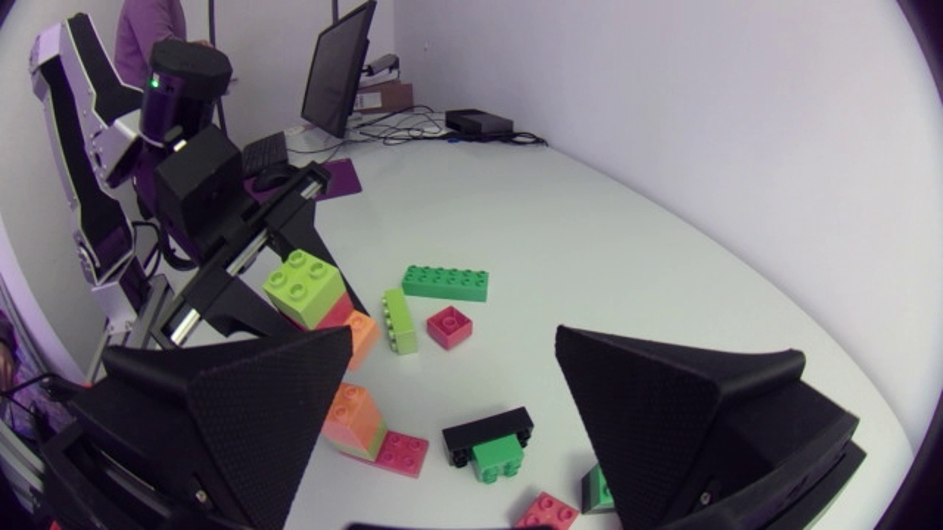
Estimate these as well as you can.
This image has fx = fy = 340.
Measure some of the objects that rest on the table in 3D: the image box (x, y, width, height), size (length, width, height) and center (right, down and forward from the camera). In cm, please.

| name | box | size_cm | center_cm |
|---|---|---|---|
| green toy block | [472, 434, 51, 50] | [3.3, 2.4, 3.2] | [1.8, 14.1, 20.8] |
| green toy block | [383, 289, 35, 66] | [5.8, 2.5, 3.2] | [-7.0, 5.8, 32.0] |

